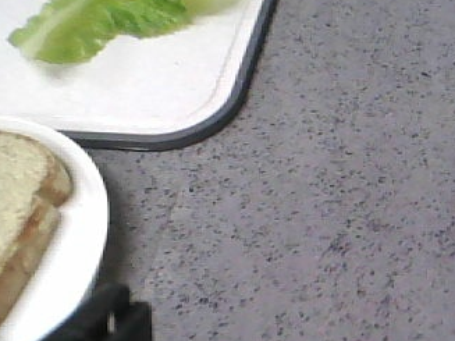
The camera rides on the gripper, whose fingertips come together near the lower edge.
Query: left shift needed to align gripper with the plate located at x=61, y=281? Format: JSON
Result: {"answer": true}
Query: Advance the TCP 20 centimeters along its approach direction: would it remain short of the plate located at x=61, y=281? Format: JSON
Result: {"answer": false}
